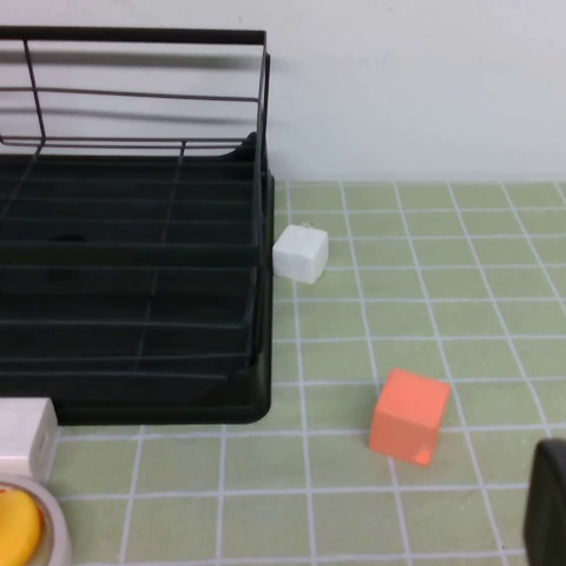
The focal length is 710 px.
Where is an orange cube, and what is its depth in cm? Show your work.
Location: (409, 416)
Edge pixels: (397, 458), (419, 375)
Span in pixels = √((419 - 397)² + (458 - 375)²) = 86 px
Real span ≈ 4.9 cm
Depth = focal length · real span / span in pixels = 710 · 4.9 / 86 = 40.5 cm
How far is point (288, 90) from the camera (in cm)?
61.3
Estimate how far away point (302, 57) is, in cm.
59.5
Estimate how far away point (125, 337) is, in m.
0.441
